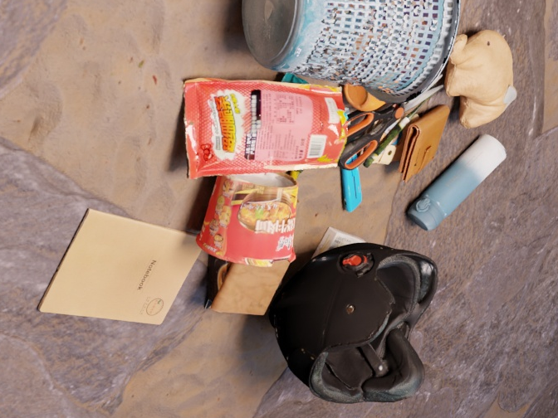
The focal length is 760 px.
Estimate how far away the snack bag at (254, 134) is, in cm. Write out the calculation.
Edges: (184, 129), (346, 119)
Physical size across the view ≈ 20.8 cm
Size in pixels = sqrt((346 - 184)^2 + (129 - 119)^2) = 162 px
Distance = focal length * physical size / size in pixels = 760 * 20.8 / 162 = 97.6 cm
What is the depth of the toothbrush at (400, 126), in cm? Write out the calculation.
Edges: (435, 86), (364, 166)
Physical size across the view ≈ 17.3 cm
Size in pixels = sqrt((435 - 364)^2 + (166 - 86)^2) = 107 px
Distance = focal length * physical size / size in pixels = 760 * 17.3 / 107 = 122.9 cm
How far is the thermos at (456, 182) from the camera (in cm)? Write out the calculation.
Edges: (415, 224), (499, 140)
Physical size across the view ≈ 21.9 cm
Size in pixels = sqrt((499 - 415)^2 + (224 - 140)^2) = 119 px
Distance = focal length * physical size / size in pixels = 760 * 21.9 / 119 = 139.9 cm
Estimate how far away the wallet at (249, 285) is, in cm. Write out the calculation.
Edges: (210, 308), (289, 262)
Physical size across the view ≈ 13.4 cm
Size in pixels = sqrt((289 - 210)^2 + (308 - 262)^2) = 91 px
Distance = focal length * physical size / size in pixels = 760 * 13.4 / 91 = 111.9 cm
